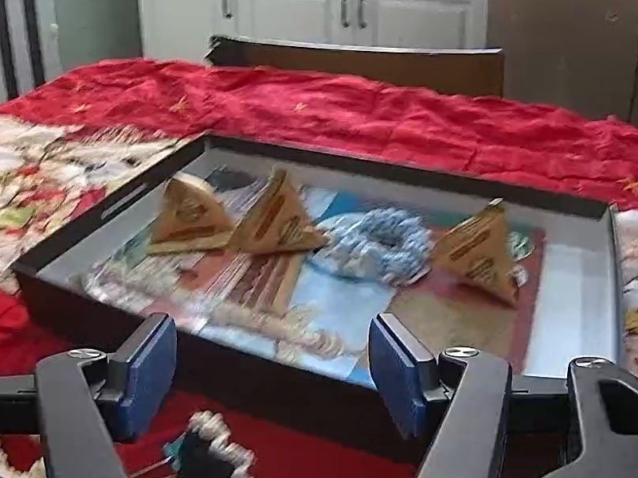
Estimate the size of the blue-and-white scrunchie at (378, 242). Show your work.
Real size ≈ 6.9 cm
Opposite edges: (322, 234), (429, 254)
Apparent size = √((429 − 322)² + (254 − 234)²) = 109 px
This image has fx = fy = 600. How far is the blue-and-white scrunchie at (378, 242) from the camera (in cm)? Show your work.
Depth = focal length × real size ÷ apparent size = 600 × 6.9 ÷ 109 = 38.0 cm
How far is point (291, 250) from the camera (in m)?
0.387
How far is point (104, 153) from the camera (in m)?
0.555
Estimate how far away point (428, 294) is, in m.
0.339
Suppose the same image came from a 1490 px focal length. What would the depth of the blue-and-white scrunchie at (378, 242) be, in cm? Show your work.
Depth = focal length × real size ÷ apparent size = 1490 × 6.9 ÷ 109 = 94.3 cm
